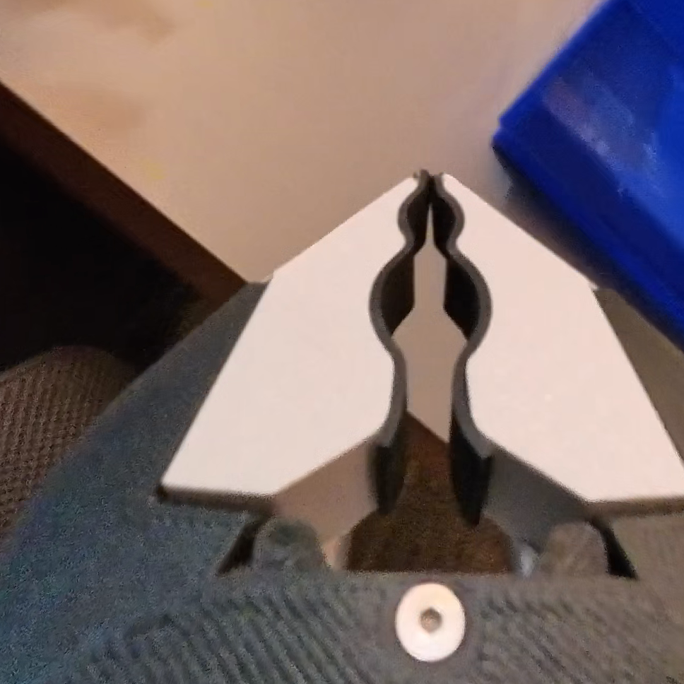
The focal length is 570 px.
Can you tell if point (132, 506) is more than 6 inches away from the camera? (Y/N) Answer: N.
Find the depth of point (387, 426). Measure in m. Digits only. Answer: 0.075
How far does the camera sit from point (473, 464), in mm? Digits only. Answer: 76
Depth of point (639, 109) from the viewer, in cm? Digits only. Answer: 34.8
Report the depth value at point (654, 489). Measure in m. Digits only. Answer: 0.064
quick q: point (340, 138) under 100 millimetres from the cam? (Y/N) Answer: N.
